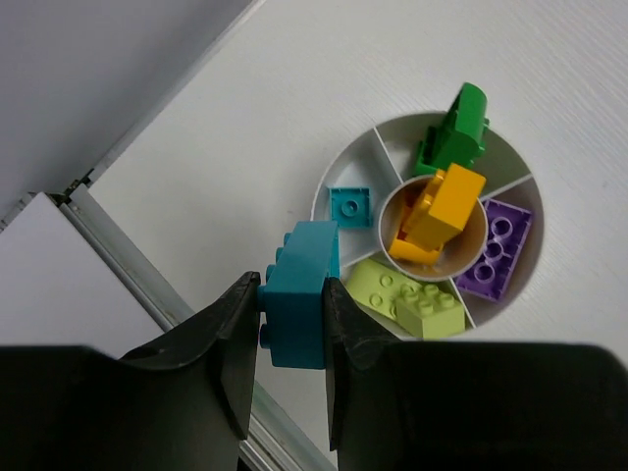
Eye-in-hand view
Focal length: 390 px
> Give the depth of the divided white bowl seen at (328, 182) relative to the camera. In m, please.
That's 0.276 meters.
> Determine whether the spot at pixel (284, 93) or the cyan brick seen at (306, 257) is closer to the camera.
The cyan brick seen at (306, 257) is closer.
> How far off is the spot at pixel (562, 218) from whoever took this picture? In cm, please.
Somewhere near 32.5 centimeters.
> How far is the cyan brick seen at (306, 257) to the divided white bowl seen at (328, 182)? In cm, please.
Around 14.1 centimeters.
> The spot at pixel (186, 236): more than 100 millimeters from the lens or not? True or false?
True.
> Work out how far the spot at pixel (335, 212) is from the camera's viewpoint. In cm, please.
Looks like 30.3 centimeters.
